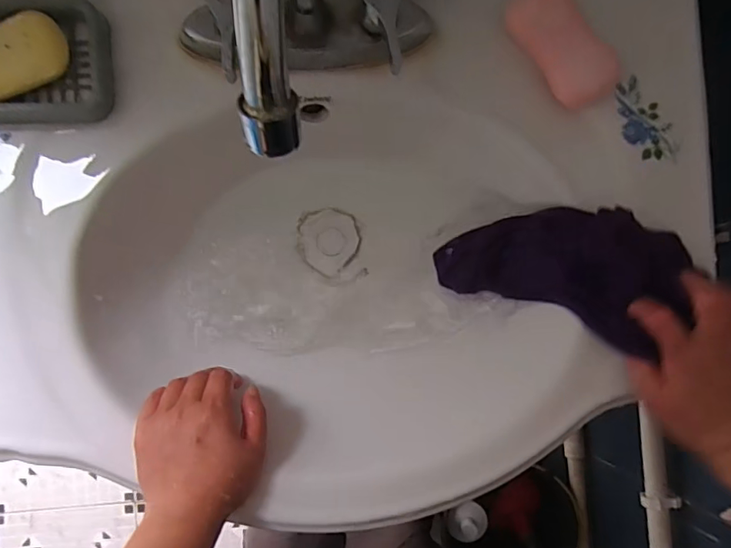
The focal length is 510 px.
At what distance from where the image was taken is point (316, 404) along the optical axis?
1.439 feet

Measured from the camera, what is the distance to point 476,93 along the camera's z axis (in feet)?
1.370

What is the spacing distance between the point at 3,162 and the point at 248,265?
0.631ft

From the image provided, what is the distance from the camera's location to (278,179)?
46.8cm

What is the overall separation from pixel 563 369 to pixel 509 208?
0.463ft

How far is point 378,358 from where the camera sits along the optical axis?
18.34 inches

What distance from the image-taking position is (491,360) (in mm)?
435

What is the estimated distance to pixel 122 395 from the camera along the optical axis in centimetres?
38.8

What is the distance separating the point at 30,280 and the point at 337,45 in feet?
0.922

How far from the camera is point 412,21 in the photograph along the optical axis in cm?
39.4

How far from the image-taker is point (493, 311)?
1.474 ft

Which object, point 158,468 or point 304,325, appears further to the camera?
point 304,325

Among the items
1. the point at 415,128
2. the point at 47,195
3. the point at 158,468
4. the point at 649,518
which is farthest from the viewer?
the point at 649,518

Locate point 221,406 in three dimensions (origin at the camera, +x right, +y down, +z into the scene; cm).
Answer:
(-10.2, 9.5, 35.7)

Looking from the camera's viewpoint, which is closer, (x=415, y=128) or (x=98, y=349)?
(x=98, y=349)

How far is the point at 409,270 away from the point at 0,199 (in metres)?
0.325

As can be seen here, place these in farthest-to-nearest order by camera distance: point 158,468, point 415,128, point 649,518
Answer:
1. point 649,518
2. point 415,128
3. point 158,468

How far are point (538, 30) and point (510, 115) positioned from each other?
0.059 metres

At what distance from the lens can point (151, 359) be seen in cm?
41.4

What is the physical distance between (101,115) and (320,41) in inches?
6.63

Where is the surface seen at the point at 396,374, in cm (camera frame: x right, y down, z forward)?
(2.8, 9.2, 45.6)

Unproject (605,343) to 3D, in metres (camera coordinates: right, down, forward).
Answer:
(0.184, 0.054, 0.385)

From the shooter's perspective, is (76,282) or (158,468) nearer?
(158,468)
